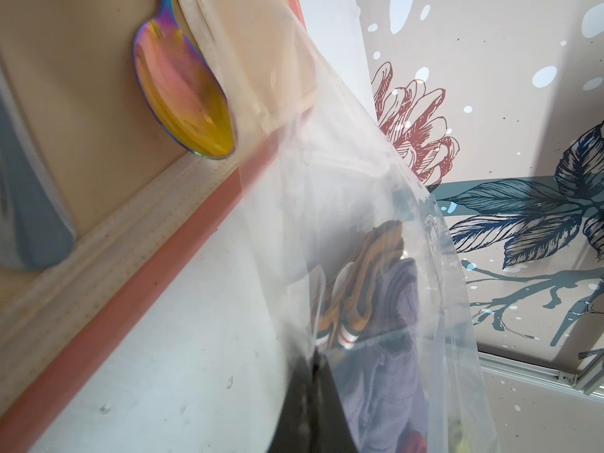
How far into the scene is the iridescent spoon near [187, 98], counting from the camera? roughly 0.098 metres
Which sits in front relative to the camera, the beige cloth near [77, 118] or the surface at [428, 80]? the beige cloth near [77, 118]
Of the surface at [512, 304] and the pink tray near [143, 290], which lies nearer to the camera? the pink tray near [143, 290]
Not the pixel distance, the real one: how far is the surface at [547, 379] from the surface at [428, 80]? roughly 0.880 metres
